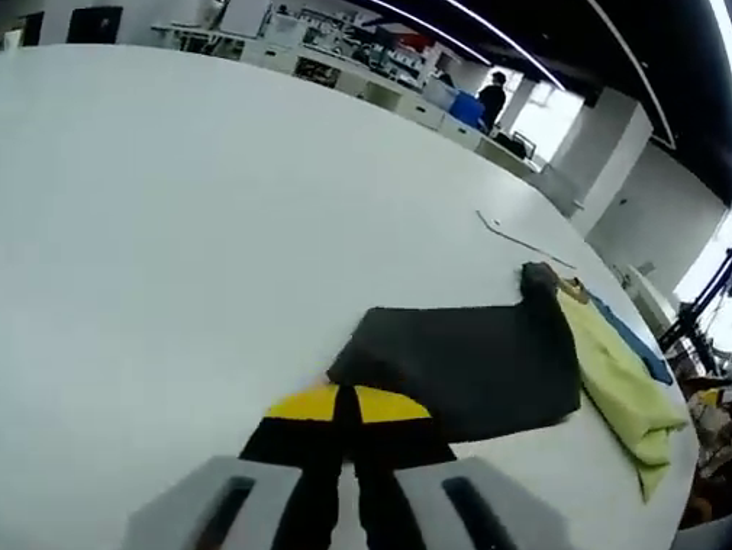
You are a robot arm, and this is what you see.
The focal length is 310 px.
Calculate the distance from pixel column 466, row 26 to the standing person located at column 492, row 97. Measure in centimetres. Number only. 247.6
Calculate the distance from the black sleeve located at column 474, row 364 to pixel column 134, row 423. Measure in centimetres. Number only. 18.3
Calculate the distance from pixel column 289, row 275 to pixel column 263, row 10. Measure in centimetres. Number only. 213.4
Calculate the distance from pixel column 571, row 234 to pixel column 454, row 269. Measure in centimetres. Number only. 78.5
what depth is the black sleeve located at column 474, row 364 at
Measure in centimetres. Number only. 17.9
the camera and the standing person located at column 492, row 97 more than 900 cm apart? No.
Could you figure out which of pixel column 242, row 434 and pixel column 263, row 10 is farther away? pixel column 263, row 10
Looking at this photo, is pixel column 454, row 269 farther from the camera than pixel column 466, row 26? No.
